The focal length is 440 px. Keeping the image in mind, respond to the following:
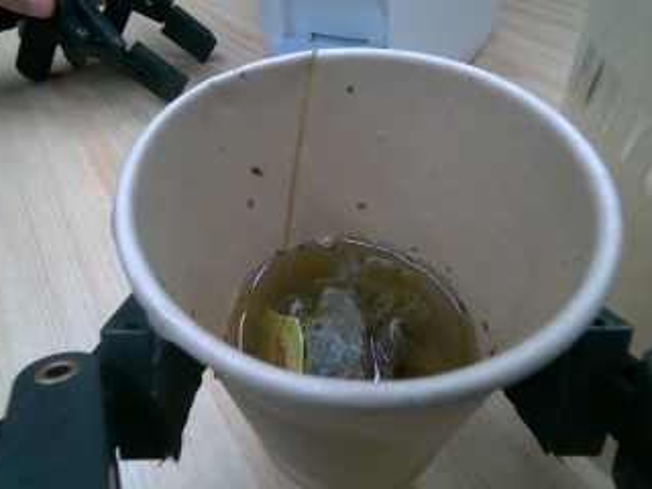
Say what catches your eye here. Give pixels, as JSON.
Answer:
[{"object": "paper cup", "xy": [371, 267]}, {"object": "spent teabag", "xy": [335, 337]}]

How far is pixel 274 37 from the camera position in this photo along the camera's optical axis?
0.317 meters

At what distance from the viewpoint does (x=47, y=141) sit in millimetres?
279

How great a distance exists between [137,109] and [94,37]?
0.051m

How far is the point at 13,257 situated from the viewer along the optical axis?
0.209 m

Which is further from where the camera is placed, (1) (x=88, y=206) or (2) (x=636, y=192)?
(1) (x=88, y=206)

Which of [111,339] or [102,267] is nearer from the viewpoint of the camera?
[111,339]

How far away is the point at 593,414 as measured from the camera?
7.0 centimetres

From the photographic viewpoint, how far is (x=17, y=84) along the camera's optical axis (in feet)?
1.098

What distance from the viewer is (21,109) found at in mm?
308

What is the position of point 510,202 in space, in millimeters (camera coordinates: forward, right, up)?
(80, 32, 7)

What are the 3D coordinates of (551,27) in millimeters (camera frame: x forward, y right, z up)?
(360, 179, 173)

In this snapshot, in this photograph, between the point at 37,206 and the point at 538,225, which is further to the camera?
the point at 37,206

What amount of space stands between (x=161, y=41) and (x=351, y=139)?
36.4 centimetres

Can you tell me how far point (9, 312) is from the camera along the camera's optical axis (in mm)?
186

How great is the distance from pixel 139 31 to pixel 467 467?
0.430 m

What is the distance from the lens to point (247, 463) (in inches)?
5.57

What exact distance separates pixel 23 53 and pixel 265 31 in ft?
0.601
